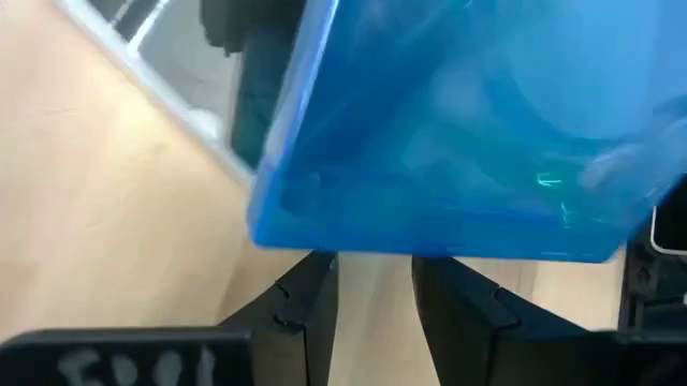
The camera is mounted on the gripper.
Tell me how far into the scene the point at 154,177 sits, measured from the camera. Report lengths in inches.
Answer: That's 3.9in.
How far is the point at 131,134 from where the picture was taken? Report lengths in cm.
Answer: 9.6cm from the camera.
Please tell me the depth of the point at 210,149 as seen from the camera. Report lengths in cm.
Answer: The depth is 10.5cm.
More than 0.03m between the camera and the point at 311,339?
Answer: yes
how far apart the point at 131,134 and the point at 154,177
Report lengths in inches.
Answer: I get 0.5in.
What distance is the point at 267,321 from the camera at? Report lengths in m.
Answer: I'd say 0.060m.
